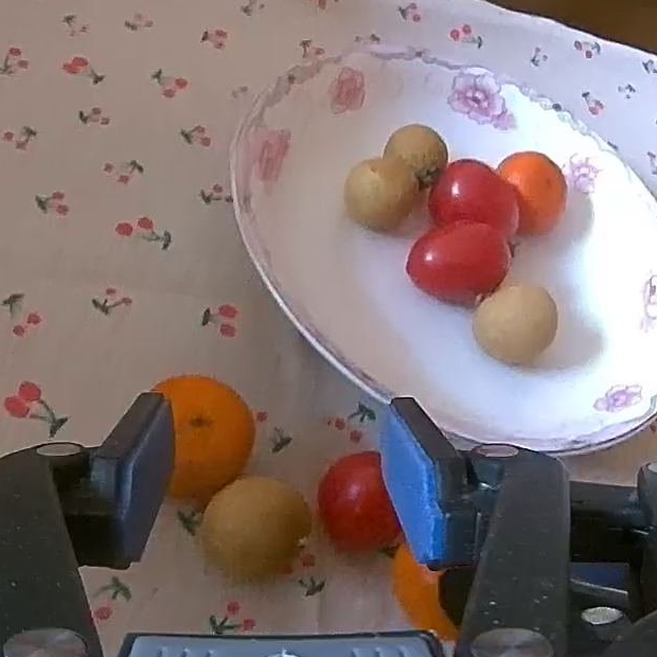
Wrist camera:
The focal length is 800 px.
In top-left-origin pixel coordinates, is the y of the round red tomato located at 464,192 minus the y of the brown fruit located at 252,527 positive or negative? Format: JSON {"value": "negative"}
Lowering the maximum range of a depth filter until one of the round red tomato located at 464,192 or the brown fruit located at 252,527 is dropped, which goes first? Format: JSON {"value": "the round red tomato"}
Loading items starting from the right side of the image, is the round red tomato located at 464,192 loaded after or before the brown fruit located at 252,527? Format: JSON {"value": "before"}
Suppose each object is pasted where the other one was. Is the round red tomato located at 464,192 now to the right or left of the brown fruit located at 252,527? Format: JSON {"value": "left"}
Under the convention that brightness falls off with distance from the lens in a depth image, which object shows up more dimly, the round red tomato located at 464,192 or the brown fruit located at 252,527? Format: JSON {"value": "the round red tomato"}
